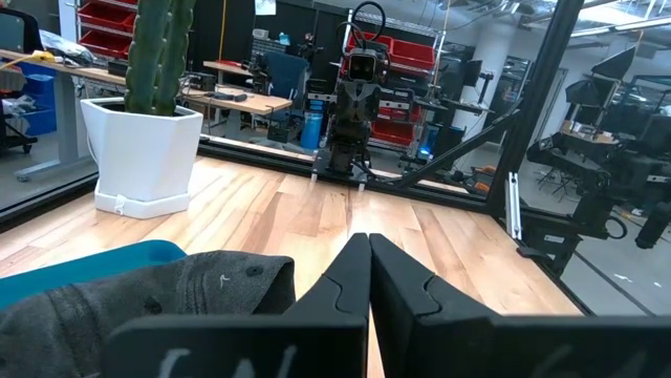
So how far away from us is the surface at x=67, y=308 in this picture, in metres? 0.172
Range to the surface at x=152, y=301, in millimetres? 183
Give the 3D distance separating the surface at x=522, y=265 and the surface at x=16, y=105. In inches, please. 153.2
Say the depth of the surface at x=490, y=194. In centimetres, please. 79.1
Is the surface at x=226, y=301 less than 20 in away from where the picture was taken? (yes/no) yes
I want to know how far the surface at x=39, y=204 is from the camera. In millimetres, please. 428
